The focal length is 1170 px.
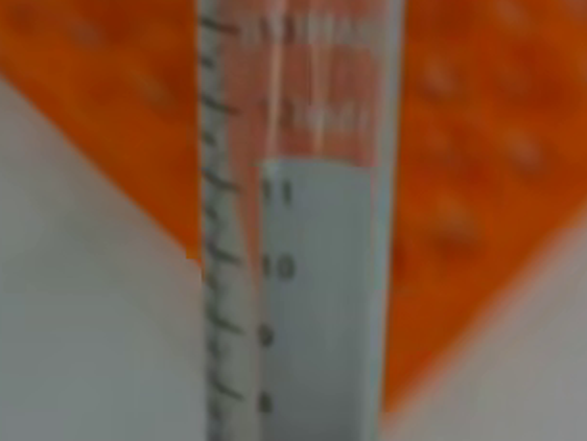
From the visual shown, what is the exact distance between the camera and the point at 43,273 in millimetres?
395

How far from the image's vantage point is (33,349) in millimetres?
385

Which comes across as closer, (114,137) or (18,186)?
(114,137)

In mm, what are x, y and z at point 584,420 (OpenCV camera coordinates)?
(89, 62, 362)

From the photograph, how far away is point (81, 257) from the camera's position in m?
0.396

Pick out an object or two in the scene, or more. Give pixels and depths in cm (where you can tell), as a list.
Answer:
- test tube [296,219]
- rack [536,125]: 36.0 cm

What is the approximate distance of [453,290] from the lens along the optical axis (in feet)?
1.205

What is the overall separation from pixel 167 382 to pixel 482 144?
125 mm

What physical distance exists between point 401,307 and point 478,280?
0.028 metres

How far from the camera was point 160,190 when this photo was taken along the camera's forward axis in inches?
13.65

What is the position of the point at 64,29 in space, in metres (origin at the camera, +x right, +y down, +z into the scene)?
(-0.073, -0.061, 0.373)

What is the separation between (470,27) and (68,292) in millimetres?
157

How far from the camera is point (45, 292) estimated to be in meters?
0.392

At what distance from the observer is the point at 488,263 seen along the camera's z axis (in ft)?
1.215

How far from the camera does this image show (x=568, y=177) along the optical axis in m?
0.375
